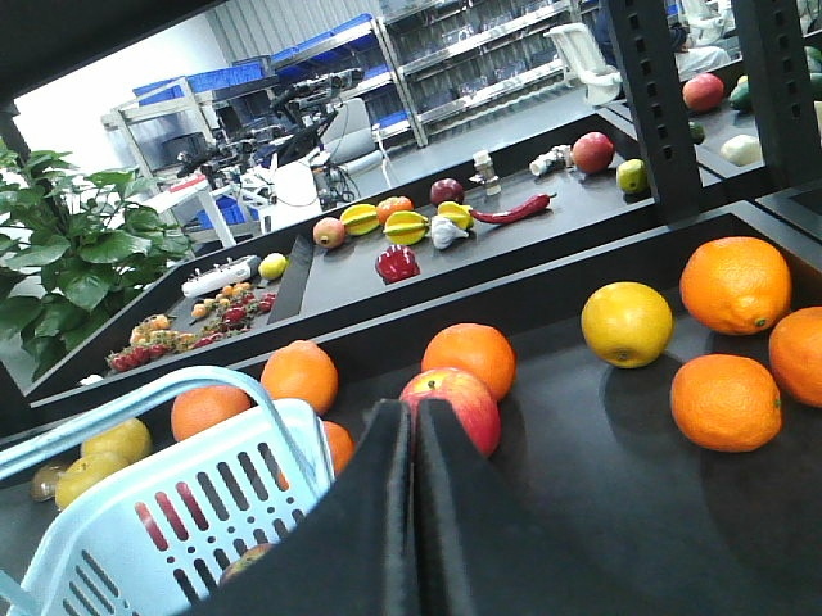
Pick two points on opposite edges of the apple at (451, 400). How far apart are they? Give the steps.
Physical span ≈ 9.2 cm
Opposite edges: (413, 378), (500, 428)
Span in the image = √((500 - 413)² + (428 - 378)²) = 100 px
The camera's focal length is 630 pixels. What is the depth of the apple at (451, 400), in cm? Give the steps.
Depth = focal length · physical span / span in the image = 630 · 9.2 / 100 = 58.0 cm
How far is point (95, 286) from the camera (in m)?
2.214
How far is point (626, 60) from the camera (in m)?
0.711
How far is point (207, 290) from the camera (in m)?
1.512
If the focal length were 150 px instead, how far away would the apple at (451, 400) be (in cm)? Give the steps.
Depth = focal length · physical span / span in the image = 150 · 9.2 / 100 = 13.8 cm
